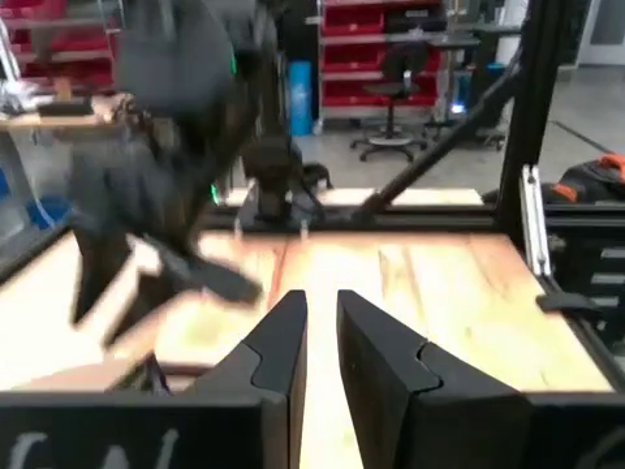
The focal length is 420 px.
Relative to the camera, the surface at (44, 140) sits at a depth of 151.9 inches.
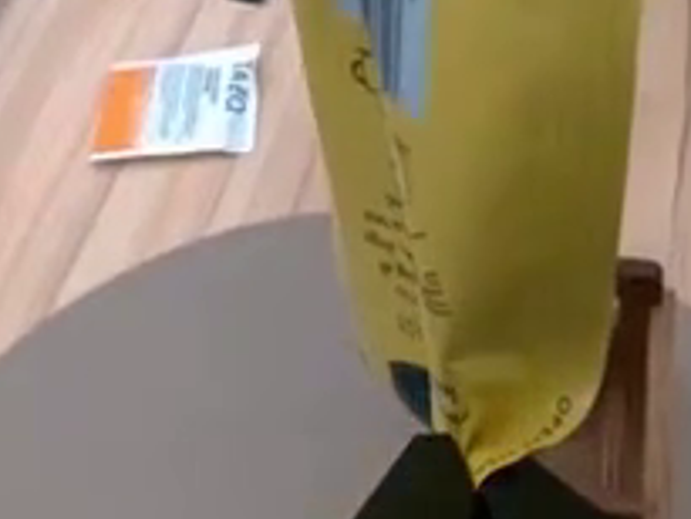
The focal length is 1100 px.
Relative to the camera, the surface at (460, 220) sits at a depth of 4.0 inches.
